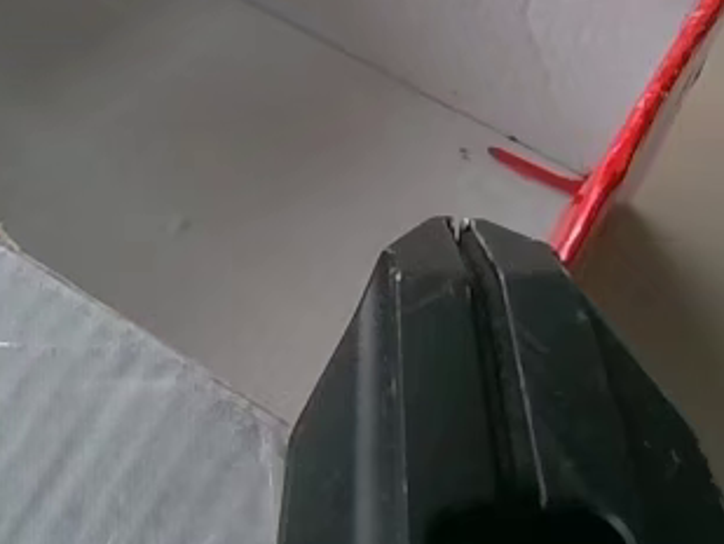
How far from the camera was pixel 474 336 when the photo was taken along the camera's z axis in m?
0.07

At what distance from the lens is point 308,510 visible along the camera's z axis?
64 millimetres

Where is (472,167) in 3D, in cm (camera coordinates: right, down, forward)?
(2.6, -2.4, 21.5)

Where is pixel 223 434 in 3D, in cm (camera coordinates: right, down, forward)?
(-1.3, 1.5, 8.7)

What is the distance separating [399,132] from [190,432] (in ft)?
0.47

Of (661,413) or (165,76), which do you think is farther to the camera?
(165,76)

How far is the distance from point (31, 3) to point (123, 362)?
174 millimetres

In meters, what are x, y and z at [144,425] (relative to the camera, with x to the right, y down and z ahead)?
(-0.020, 0.014, 0.087)

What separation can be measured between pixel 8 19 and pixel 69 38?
17 mm

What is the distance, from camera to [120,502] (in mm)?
86

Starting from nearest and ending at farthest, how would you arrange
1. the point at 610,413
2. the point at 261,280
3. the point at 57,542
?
1. the point at 610,413
2. the point at 57,542
3. the point at 261,280

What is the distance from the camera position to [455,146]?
0.22m

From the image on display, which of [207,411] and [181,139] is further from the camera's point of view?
[181,139]

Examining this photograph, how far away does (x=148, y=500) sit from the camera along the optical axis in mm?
85

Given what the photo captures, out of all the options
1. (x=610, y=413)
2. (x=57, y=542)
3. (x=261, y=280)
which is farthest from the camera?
(x=261, y=280)

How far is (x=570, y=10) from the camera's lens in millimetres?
190

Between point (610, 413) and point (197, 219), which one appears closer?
point (610, 413)

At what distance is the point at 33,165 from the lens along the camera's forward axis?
0.20m

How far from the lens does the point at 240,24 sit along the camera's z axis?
236mm

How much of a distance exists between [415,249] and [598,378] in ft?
0.07

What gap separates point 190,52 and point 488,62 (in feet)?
0.24

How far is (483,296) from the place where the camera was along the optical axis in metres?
0.07
